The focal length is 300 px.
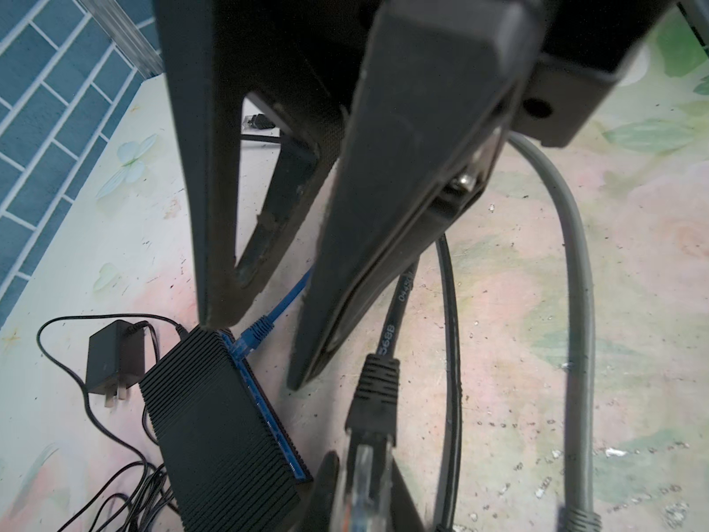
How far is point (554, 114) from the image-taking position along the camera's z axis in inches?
2.61

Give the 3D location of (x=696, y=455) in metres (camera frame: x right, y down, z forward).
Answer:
(0.157, 0.081, 0.129)

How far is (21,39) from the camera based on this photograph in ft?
1.464

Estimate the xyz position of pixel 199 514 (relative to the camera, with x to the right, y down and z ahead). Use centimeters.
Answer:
(-8.8, 13.1, 15.8)

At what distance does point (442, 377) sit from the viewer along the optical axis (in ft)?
0.584

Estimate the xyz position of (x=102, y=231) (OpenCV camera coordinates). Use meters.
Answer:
(-0.323, -0.041, 0.388)

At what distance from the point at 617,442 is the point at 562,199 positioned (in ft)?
0.461

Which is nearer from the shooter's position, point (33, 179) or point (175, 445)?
point (175, 445)

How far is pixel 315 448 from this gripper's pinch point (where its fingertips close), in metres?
0.108

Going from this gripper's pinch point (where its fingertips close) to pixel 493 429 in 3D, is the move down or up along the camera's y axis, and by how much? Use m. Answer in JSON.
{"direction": "down", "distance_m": 0.026}

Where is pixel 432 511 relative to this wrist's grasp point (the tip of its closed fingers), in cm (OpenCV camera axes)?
(4.2, 6.3, 5.8)

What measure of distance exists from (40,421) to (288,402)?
0.871 feet

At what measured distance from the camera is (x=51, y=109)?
1.530 ft

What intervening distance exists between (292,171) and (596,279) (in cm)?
18.6

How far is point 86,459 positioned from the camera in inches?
9.26

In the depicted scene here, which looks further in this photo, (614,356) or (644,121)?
(644,121)

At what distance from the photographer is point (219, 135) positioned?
0.211 feet

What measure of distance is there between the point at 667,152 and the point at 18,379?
603mm

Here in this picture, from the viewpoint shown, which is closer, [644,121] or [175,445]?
[175,445]

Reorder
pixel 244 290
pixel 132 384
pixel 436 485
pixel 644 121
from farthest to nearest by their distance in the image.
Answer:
pixel 132 384
pixel 644 121
pixel 436 485
pixel 244 290

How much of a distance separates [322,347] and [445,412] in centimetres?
12.9

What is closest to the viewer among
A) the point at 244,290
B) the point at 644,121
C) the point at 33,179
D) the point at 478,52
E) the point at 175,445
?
the point at 478,52

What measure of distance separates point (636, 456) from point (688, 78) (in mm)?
245

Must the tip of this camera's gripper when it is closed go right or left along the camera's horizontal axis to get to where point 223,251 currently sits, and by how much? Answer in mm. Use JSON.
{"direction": "left", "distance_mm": 33}

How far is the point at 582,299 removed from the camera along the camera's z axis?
0.569 feet

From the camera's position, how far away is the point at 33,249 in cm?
42.6

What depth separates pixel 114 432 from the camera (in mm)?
239
